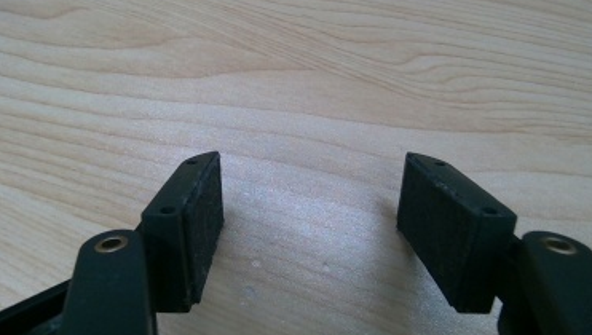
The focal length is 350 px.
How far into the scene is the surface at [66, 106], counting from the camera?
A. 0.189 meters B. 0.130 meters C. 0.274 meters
B
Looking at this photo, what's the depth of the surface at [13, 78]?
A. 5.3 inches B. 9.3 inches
A
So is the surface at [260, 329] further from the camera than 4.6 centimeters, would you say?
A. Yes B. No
A
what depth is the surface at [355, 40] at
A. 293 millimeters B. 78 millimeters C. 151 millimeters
C
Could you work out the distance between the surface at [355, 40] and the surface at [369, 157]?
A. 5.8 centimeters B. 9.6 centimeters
A
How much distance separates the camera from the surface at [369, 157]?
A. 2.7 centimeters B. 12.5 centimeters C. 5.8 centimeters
B
